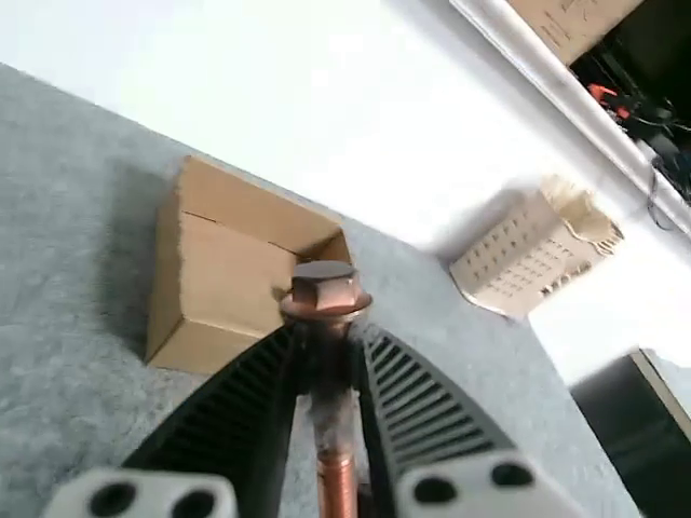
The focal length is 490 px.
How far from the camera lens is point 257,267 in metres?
0.402

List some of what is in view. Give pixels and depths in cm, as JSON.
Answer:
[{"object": "cream perforated basket", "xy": [536, 253], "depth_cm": 58.0}, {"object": "white wall", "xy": [324, 108], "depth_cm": 45.7}, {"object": "white ledge", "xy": [540, 75], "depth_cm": 45.0}, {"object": "dark panel", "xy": [637, 416], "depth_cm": 111.9}]

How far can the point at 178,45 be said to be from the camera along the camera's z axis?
1.263ft

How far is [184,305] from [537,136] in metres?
0.441

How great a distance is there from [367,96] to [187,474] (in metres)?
0.424

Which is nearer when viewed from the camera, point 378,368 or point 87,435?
point 378,368

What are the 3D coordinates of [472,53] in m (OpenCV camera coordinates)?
(0.117, -0.189, 0.449)

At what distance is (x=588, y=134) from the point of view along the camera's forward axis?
0.525 m

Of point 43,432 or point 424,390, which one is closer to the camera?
point 424,390

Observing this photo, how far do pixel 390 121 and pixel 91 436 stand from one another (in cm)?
37.4

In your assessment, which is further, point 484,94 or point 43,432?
point 484,94

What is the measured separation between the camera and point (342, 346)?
0.403ft

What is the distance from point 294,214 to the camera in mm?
417

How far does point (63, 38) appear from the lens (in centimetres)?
36.1

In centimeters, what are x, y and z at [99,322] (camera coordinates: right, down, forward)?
(-13.9, 3.6, 27.8)

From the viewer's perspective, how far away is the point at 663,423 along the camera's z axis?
42.50 inches

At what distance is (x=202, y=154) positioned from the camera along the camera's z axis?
46.0 centimetres

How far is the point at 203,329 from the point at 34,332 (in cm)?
8.4
